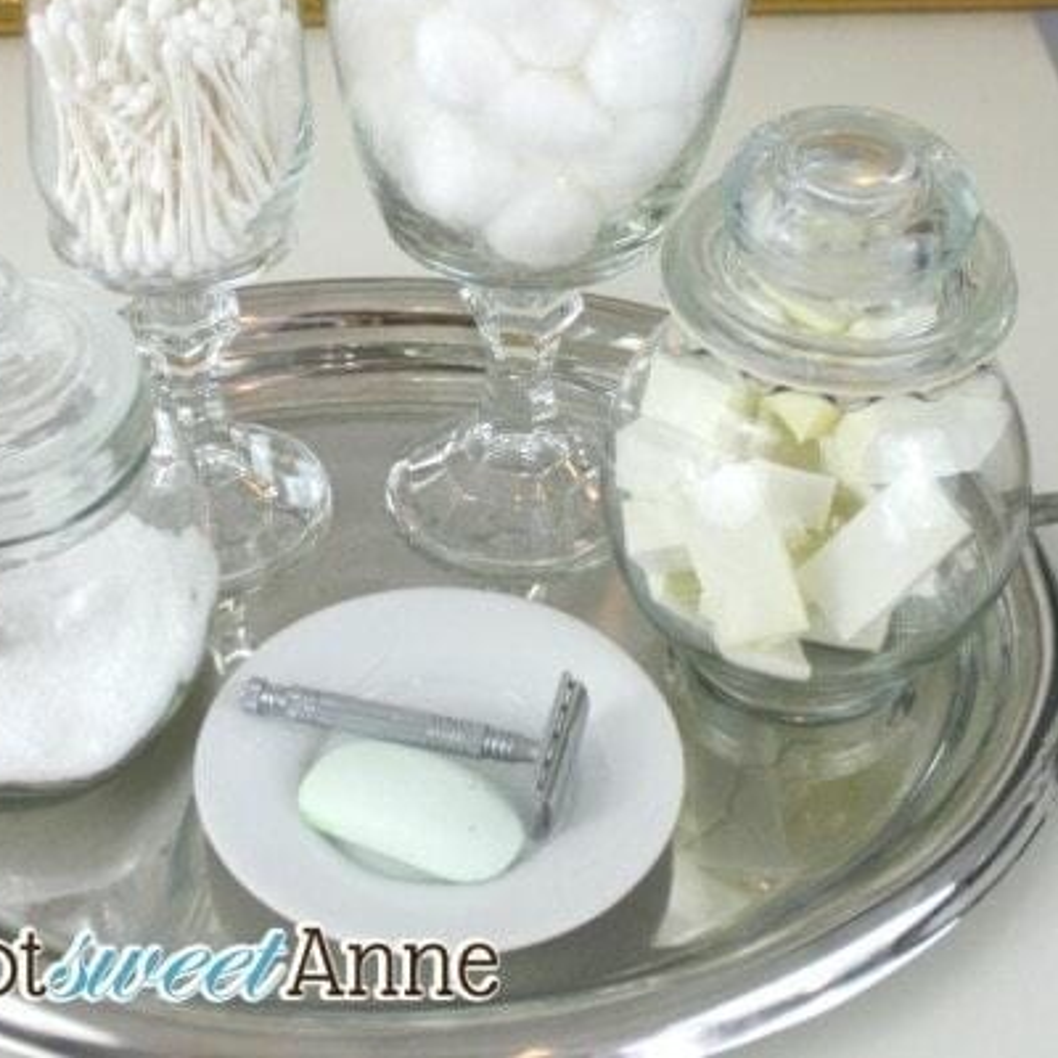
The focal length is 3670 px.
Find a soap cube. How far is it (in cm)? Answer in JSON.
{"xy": [741, 564], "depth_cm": 96.6}
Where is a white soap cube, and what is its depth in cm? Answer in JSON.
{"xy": [882, 554], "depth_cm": 96.4}
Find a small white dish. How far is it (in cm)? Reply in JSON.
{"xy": [464, 683], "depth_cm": 100.5}
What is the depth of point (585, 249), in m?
1.044
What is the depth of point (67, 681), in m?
0.966
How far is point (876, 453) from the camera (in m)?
0.963
